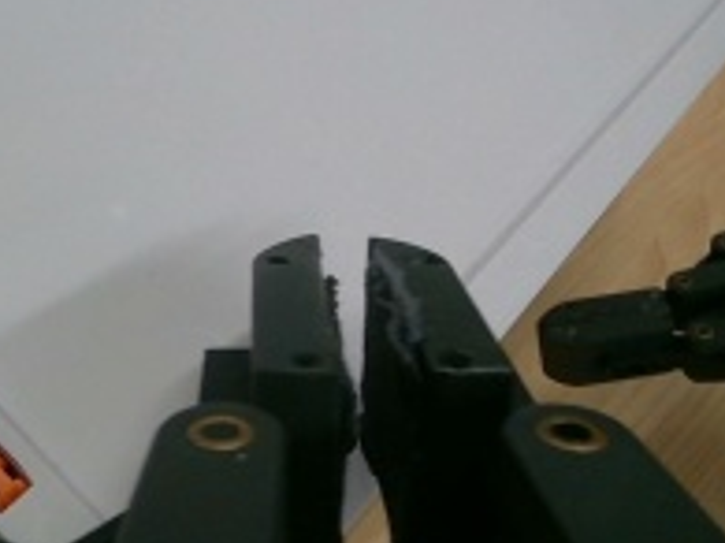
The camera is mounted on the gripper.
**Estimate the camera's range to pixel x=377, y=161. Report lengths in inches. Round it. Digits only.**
5

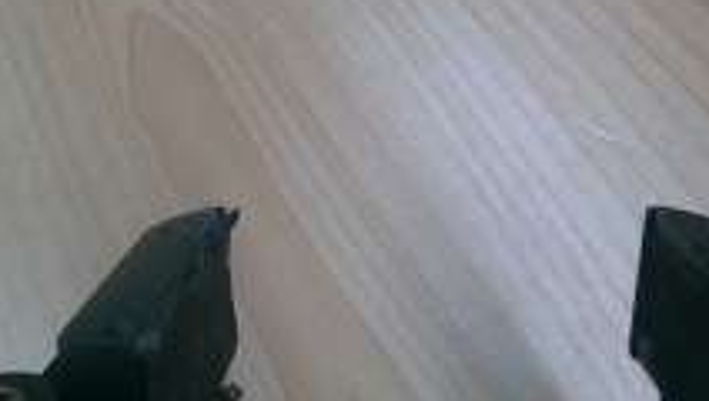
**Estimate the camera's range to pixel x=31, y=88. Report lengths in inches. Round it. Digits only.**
8

